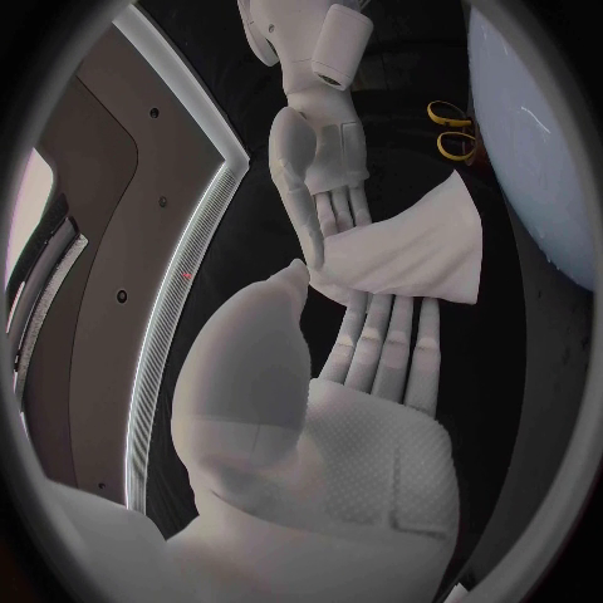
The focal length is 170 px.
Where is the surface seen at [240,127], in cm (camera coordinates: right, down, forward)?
(-53.5, -118.3, 110.7)

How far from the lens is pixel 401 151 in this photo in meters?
0.685

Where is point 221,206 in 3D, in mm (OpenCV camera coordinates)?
(-670, -623, 1224)

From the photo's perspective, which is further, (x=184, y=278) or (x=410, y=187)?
(x=184, y=278)

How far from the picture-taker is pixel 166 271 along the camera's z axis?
98.0 centimetres

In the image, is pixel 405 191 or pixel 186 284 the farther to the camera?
pixel 186 284

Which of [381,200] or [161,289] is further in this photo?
[161,289]

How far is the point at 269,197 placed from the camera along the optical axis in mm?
1035

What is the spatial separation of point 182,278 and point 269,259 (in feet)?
2.429

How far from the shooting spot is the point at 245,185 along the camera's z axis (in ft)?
4.090

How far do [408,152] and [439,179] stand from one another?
214mm

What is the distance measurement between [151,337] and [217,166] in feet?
3.809

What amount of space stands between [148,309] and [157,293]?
0.113 metres

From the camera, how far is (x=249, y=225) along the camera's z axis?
1.032 m

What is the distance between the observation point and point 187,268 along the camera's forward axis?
1.088 meters

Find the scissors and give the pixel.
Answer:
(459, 123)

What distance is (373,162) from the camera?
29.16 inches

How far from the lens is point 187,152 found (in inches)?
35.43
